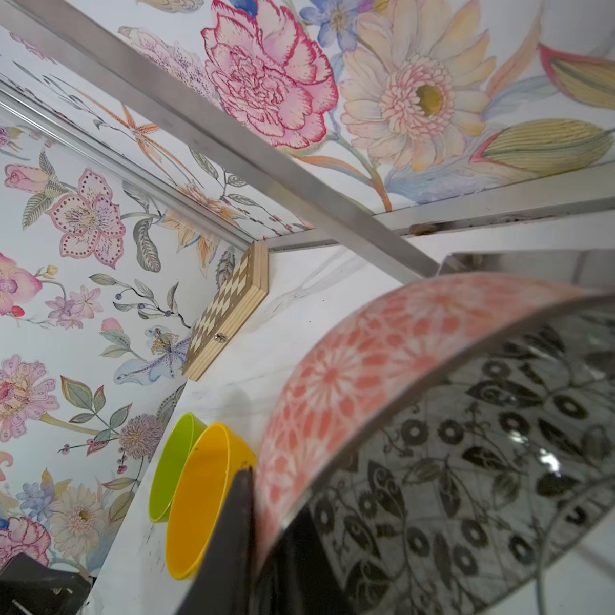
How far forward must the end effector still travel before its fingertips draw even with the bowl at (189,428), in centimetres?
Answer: 26.3 centimetres.
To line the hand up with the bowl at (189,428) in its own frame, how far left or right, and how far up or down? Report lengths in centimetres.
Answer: 8.8 centimetres left, 26.0 centimetres down.
